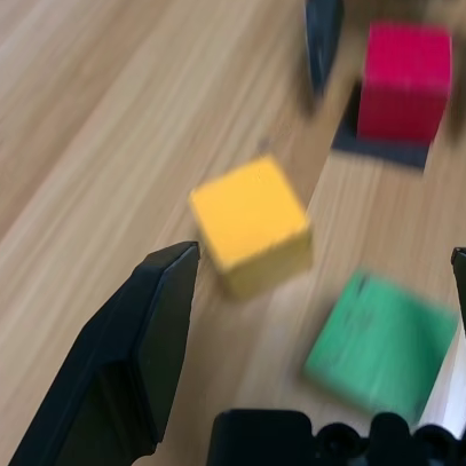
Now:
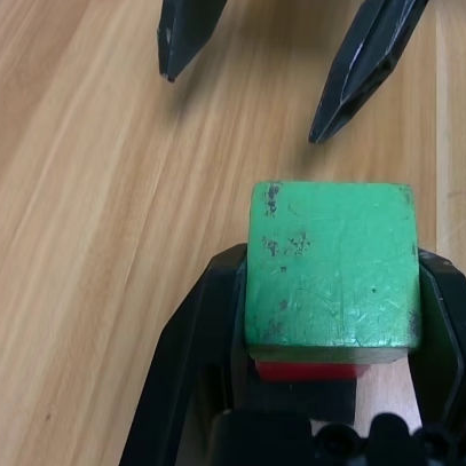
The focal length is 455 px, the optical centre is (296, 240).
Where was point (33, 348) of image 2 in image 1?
[182, 101]
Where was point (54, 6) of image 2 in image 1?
out of view
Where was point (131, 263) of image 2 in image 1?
[259, 59]
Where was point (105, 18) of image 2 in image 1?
out of view
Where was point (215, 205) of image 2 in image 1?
hidden
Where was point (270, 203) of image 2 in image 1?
moved
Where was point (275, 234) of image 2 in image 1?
moved
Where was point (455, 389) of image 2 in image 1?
on the gripper
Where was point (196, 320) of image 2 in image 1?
on the gripper
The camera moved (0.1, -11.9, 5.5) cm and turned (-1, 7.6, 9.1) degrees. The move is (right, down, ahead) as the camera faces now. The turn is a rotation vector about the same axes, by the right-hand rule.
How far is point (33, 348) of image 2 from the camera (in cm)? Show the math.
In image 1: (182, 101)
Lens distortion: small
With the camera's turn undone = (182, 101) rotated by (1, -7.6, -9.1) degrees = (92, 111)
Parallax in y = 111 - 348 = -237 px
Pixels from centre = 111 - 240 = -129 px
Depth = (focal length * move down - pixels from centre * move ahead) / parallax = (455 * (-11.9) - (-129) * 5.5) / (-237) = (-5414.5 - (-709.5)) / (-237) = -4705 / (-237) = 19.9 cm
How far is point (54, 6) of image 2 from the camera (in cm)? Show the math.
In image 1: out of view, so can't triangulate
Depth by eye ≈ 29.8 cm
